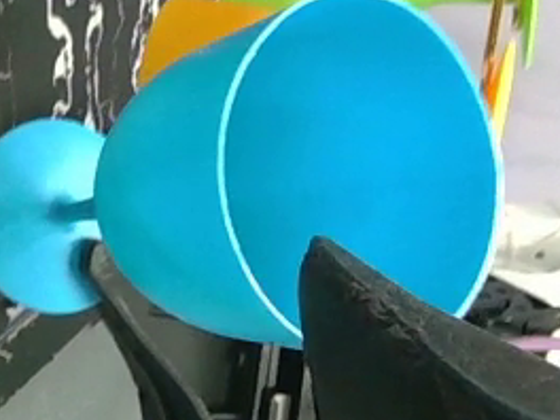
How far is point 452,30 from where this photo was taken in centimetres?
84.5

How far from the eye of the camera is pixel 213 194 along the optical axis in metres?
0.173

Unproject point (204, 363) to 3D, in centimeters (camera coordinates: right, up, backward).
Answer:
(-3.1, -6.1, -33.9)

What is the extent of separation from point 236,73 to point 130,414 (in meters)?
0.636

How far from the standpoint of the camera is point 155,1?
0.626 metres

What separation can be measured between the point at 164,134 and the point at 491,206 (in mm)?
81

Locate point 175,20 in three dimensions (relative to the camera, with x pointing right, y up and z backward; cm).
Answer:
(-5.2, 9.4, -40.7)

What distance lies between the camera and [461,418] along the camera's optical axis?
8.1 centimetres

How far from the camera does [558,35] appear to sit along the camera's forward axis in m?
0.815

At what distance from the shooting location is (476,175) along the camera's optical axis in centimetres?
21.4

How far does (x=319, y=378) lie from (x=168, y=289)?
72mm

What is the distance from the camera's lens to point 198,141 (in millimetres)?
177

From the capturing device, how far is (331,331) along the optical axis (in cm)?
12.7

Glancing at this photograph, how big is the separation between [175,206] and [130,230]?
2.4 cm

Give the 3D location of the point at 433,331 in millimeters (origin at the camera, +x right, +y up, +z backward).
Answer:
(17, -14, -102)

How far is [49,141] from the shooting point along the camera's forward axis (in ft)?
1.007

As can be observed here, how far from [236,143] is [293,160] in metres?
0.019

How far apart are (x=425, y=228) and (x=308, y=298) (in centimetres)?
8.7
